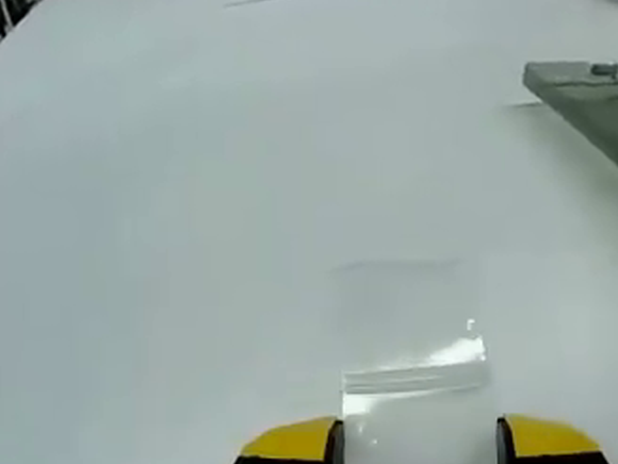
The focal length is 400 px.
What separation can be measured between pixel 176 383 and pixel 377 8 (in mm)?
354

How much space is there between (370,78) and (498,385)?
206 millimetres

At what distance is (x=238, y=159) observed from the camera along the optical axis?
209 millimetres

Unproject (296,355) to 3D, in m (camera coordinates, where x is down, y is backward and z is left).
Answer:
(0.044, -0.141, 0.006)

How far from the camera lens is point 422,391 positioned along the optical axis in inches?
4.99

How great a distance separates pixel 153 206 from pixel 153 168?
0.030m

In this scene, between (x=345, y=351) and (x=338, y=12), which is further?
(x=338, y=12)

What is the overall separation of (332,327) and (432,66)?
206 millimetres

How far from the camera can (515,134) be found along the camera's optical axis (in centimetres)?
20.8

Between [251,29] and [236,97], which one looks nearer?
[236,97]

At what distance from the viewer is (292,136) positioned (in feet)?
0.710

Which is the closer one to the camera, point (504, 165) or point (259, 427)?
point (259, 427)

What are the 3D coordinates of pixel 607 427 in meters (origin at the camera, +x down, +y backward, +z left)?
(0.075, -0.104, -0.107)

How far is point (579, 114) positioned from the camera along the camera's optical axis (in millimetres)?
175

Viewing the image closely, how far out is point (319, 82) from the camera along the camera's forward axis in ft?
0.825

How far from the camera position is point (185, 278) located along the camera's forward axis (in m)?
0.166

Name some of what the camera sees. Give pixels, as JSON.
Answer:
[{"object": "flat clear divider", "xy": [411, 357]}]

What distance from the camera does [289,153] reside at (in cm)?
20.8
